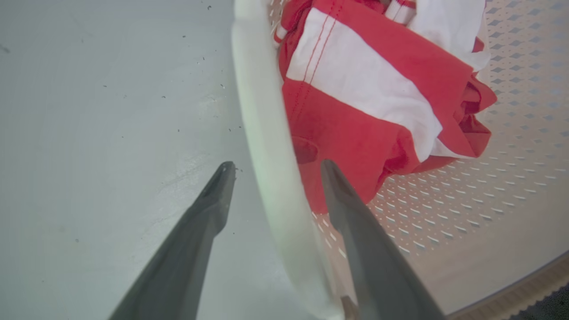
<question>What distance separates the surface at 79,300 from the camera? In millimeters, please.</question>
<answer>251 millimeters</answer>
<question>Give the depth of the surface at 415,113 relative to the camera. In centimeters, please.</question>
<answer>17 centimeters</answer>
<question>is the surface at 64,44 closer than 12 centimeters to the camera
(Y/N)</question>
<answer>N</answer>
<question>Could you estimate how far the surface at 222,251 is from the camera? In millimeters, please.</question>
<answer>260 millimeters</answer>
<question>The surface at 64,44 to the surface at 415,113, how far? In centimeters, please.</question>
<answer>32 centimeters</answer>
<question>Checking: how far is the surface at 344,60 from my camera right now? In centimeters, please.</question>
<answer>15 centimeters</answer>
